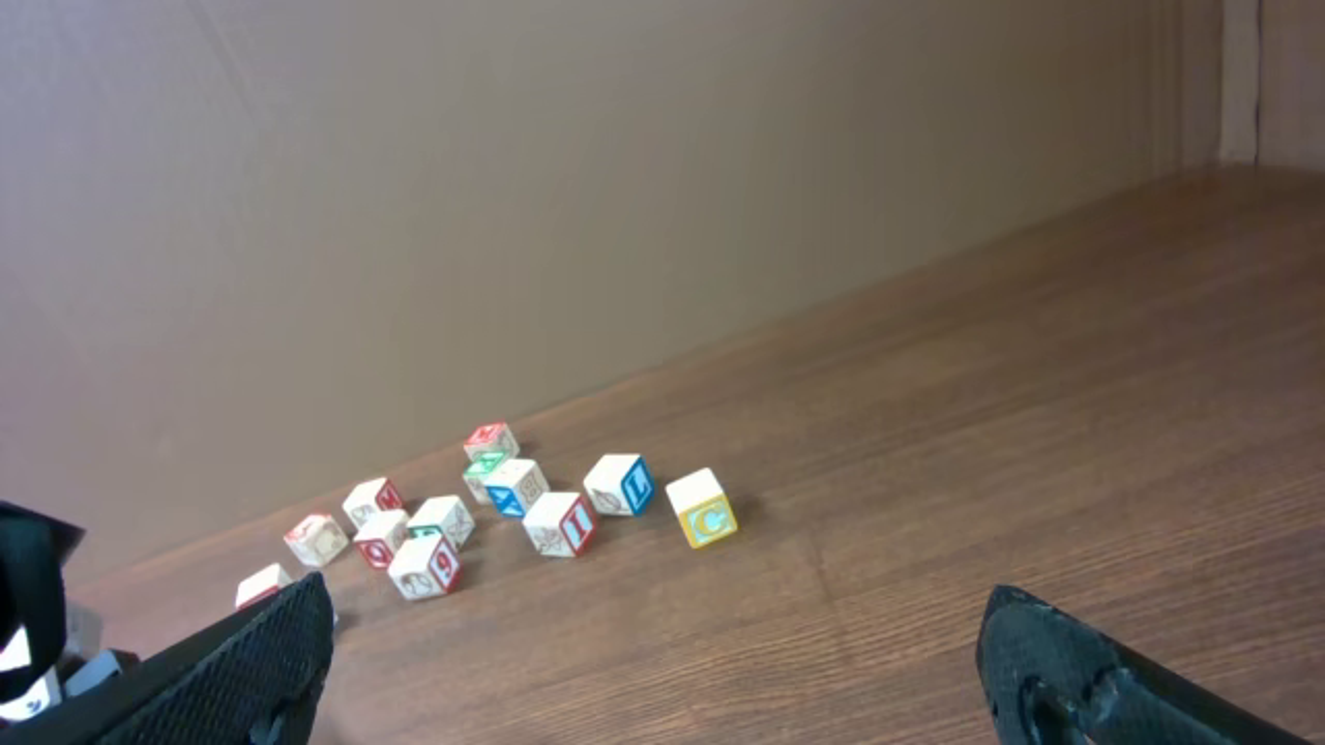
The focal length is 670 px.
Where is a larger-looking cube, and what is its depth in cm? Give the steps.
Location: (518, 485)
Edge pixels: (495, 507), (537, 465)
Apparent span = √((537 - 495)² + (507 - 465)²) = 59 px
True span ≈ 4.5 cm
Distance from the camera = focal length · true span / apparent span = 670 · 4.5 / 59 = 51.1 cm
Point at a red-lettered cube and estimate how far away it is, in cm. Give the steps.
Location: (379, 539)
Edge pixels: (365, 556), (407, 514)
Apparent span = √((407 - 365)² + (556 - 514)²) = 59 px
True span ≈ 4.2 cm
Distance from the camera = focal length · true span / apparent span = 670 · 4.2 / 59 = 47.7 cm
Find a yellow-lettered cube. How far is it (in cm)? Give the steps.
Location: (700, 505)
Edge pixels: (688, 477), (716, 539)
Apparent span = √((716 - 688)² + (539 - 477)²) = 68 px
True span ≈ 3.9 cm
Distance from the camera = focal length · true span / apparent span = 670 · 3.9 / 68 = 38.4 cm
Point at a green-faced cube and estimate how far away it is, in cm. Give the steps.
Location: (444, 518)
Edge pixels: (417, 512), (472, 525)
Apparent span = √((472 - 417)² + (525 - 512)²) = 57 px
True span ≈ 4.0 cm
Distance from the camera = focal length · true span / apparent span = 670 · 4.0 / 57 = 47.0 cm
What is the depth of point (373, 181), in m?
0.556
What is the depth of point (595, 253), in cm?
59.6
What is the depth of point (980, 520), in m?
0.333
